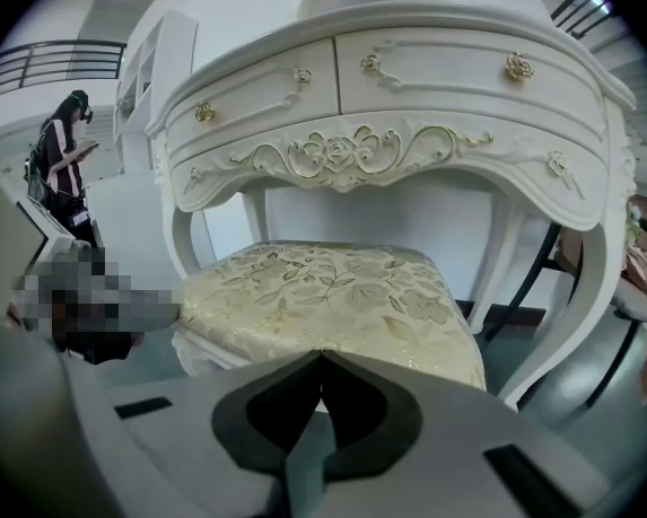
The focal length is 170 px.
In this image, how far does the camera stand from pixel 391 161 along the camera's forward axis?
0.531 ft

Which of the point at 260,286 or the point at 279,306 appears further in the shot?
the point at 260,286

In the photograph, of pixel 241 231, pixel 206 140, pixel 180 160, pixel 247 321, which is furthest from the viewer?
pixel 241 231

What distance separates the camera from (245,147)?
0.681 ft

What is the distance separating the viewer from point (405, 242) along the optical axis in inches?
23.64

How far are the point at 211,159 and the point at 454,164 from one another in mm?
330

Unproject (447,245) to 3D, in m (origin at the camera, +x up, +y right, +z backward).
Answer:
(0.052, 0.454, -0.547)

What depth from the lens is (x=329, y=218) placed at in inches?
26.24

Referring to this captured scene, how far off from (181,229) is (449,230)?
32.91 inches

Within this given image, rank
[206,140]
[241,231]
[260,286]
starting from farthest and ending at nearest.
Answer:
[241,231] → [206,140] → [260,286]

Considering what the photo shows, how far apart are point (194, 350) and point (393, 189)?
0.637 metres

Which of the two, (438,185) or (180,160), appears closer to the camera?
(180,160)

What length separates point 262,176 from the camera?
226 mm

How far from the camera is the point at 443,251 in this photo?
562mm

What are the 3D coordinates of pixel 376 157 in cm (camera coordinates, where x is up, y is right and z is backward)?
(11.0, 5.7, -16.5)

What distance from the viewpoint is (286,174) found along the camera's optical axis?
0.687 feet

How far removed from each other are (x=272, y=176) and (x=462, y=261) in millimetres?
690

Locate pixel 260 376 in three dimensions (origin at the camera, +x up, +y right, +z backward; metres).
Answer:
(-0.056, -0.030, -0.069)

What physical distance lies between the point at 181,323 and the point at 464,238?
2.503 feet

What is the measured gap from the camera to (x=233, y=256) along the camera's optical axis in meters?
0.241

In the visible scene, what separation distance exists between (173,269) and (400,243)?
45.79 inches

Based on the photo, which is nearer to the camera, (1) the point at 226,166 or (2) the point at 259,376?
(2) the point at 259,376

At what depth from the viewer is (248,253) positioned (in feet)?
0.808
